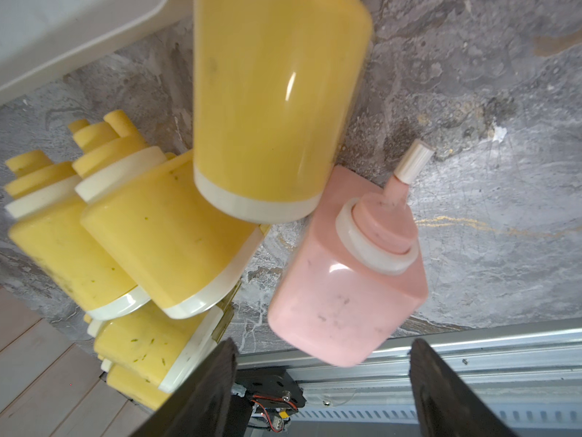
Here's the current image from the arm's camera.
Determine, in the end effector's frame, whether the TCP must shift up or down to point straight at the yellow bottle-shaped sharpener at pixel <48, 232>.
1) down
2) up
2)
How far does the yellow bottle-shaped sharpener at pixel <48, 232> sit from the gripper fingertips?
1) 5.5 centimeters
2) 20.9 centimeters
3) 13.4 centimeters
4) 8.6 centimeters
3)
